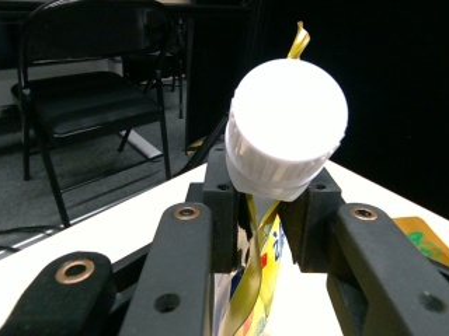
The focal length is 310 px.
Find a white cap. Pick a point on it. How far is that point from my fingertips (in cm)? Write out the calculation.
Where the fingertips would meet: at (264, 173), depth ≈ 11.2 cm
White cap: at (288, 116), depth ≈ 6.6 cm
Ahead = object depth − fingertip depth = 6.6 − 11.2 = -4.6 cm
Right of the fingertips ≈ 0.1 cm
Down from the fingertips ≈ -1.3 cm
Straight-line distance = √(ahead² + right² + down²) = √((-4.6)² + 0.1² + (-1.3)²) = 4.8 cm
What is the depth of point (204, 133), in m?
1.48
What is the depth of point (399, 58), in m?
0.91
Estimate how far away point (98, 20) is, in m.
0.78
